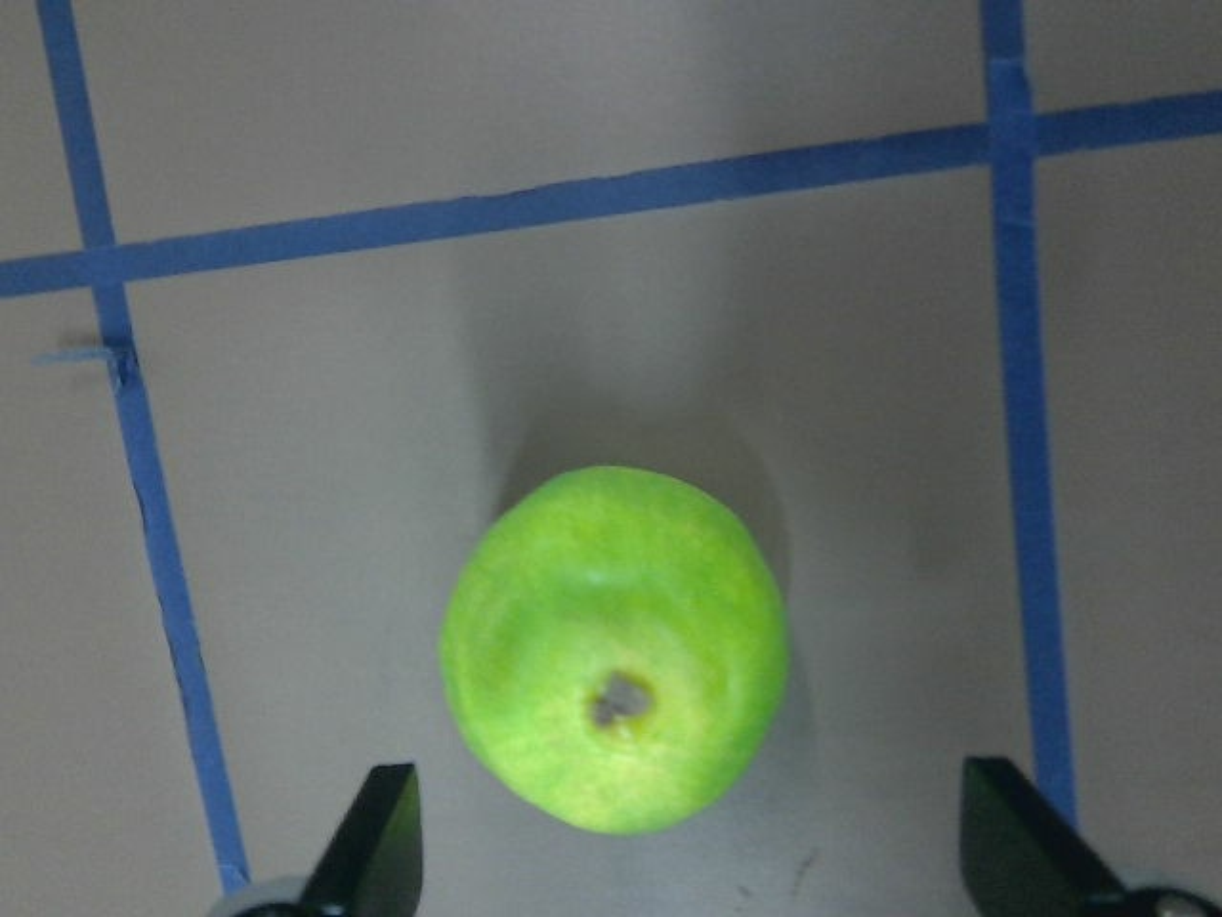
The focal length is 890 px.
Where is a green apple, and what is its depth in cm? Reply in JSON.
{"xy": [617, 648], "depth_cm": 16.8}
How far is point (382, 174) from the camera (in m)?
0.226
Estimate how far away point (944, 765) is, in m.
0.237
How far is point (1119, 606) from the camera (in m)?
0.225
